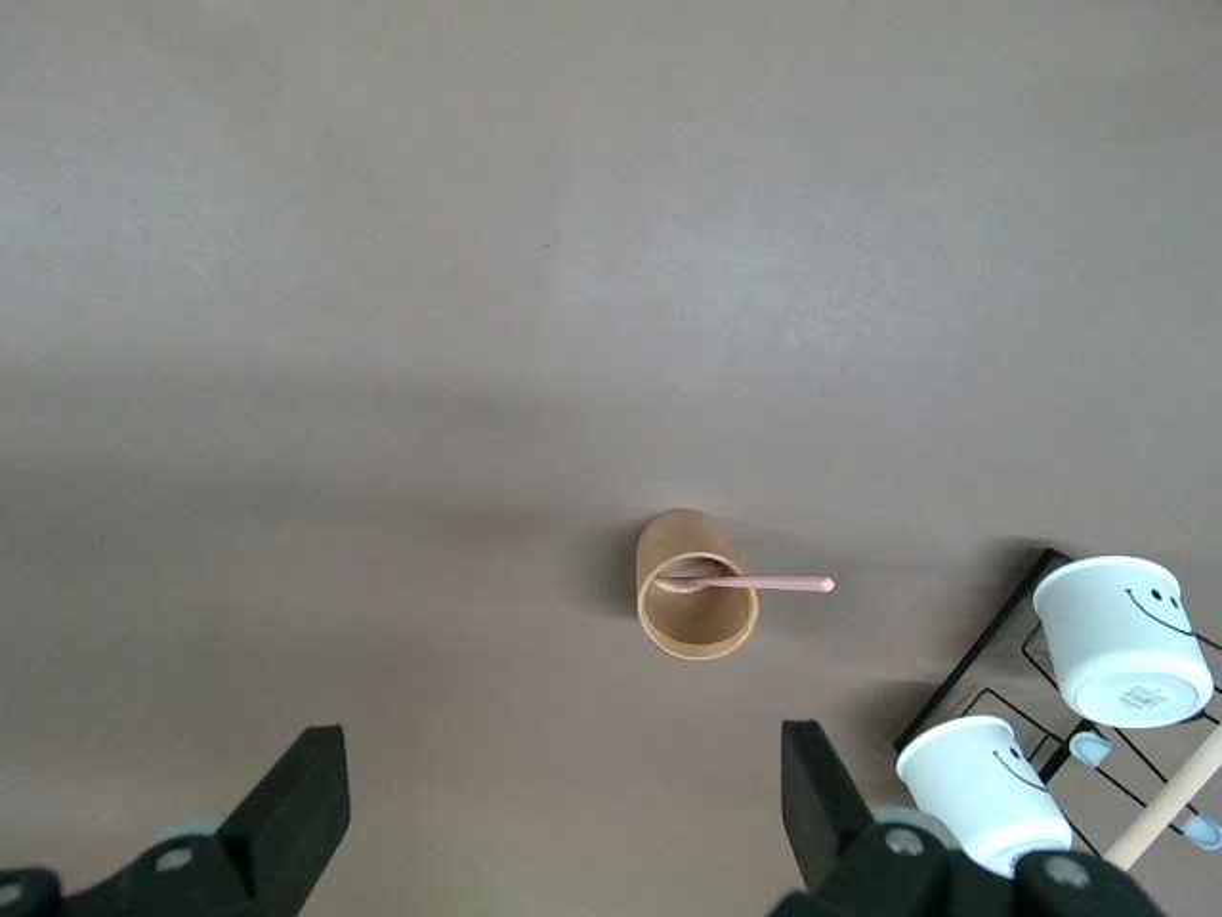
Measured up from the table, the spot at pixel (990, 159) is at 0.0 centimetres.
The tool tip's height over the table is 45.6 centimetres.
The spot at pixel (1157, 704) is 15.4 centimetres above the table.
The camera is 60.6 centimetres above the table.
